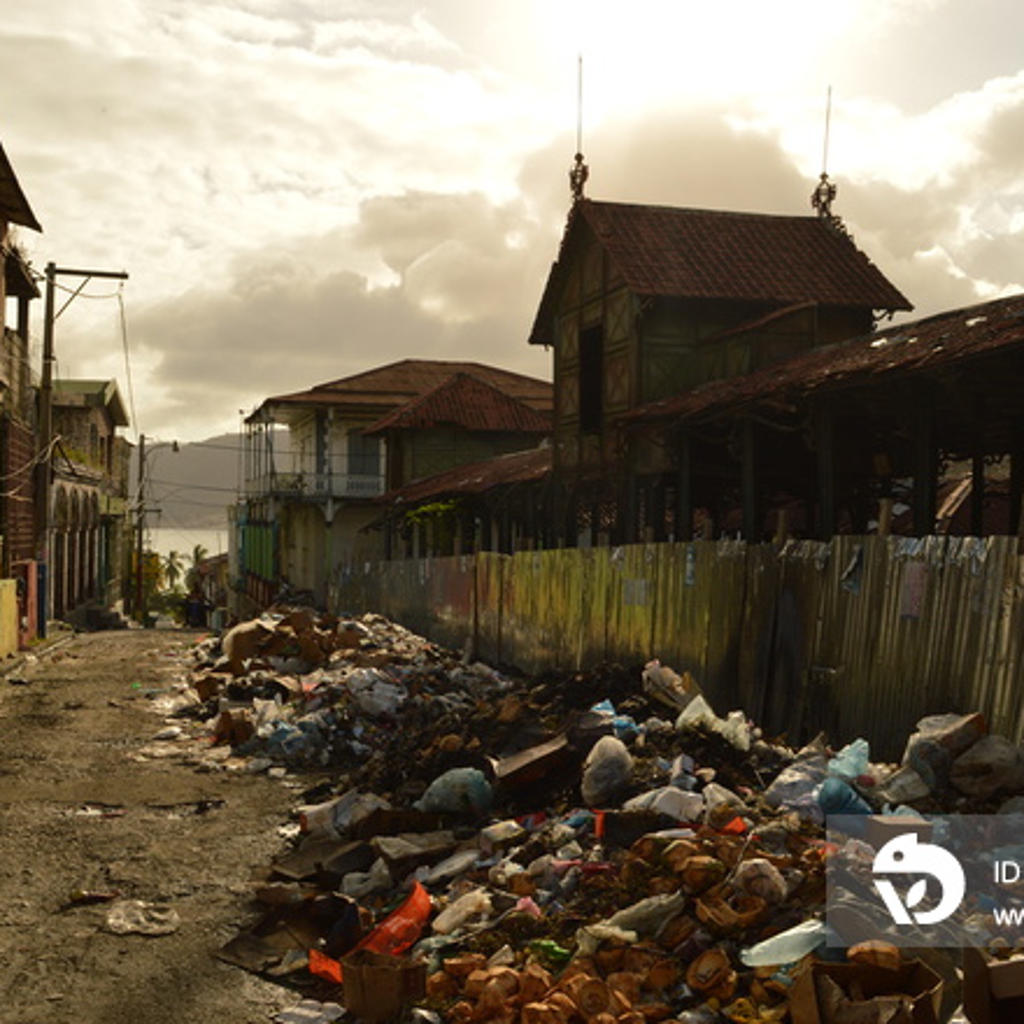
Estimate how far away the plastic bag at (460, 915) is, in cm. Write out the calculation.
Endpoints: (430, 926), (490, 898)
Actual size ≈ 32.0 cm
Apparent size = sqrt((490 - 430)^2 + (926 - 898)^2) = 66 px
Focal length ≈ 1190 px
Depth = focal length * actual size / apparent size = 1190 * 32.0 / 66 = 577.0 cm
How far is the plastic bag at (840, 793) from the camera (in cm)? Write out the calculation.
Endpoints: (815, 802), (868, 802)
Actual size ≈ 26.8 cm
Apparent size = 868 - 815 = 53 px
Depth = focal length * actual size / apparent size = 1190 * 26.8 / 53 = 601.7 cm
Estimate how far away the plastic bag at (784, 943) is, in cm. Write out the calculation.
Endpoints: (744, 966), (828, 928)
Actual size ≈ 34.8 cm
Apparent size = sqrt((828 - 744)^2 + (966 - 928)^2) = 92 px
Depth = focal length * actual size / apparent size = 1190 * 34.8 / 92 = 450.1 cm
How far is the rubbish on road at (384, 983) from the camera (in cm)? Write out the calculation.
Endpoints: (341, 987), (425, 987)
Actual size ≈ 34.1 cm
Apparent size = 425 - 341 = 84 px
Depth = focal length * actual size / apparent size = 1190 * 34.1 / 84 = 483.1 cm
